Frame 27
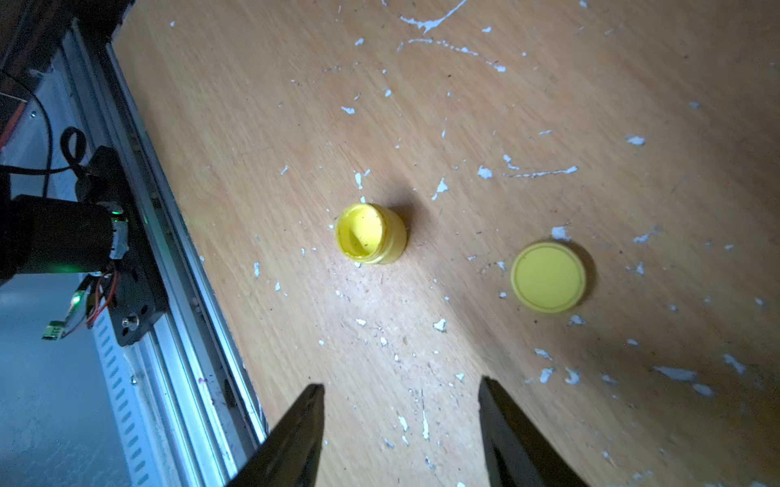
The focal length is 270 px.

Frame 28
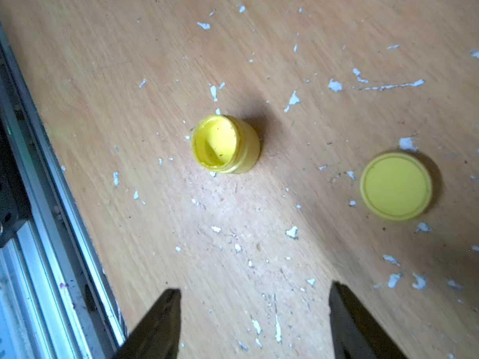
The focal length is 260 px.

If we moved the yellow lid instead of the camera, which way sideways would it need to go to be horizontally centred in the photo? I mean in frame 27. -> left
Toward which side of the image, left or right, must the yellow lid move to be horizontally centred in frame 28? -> left
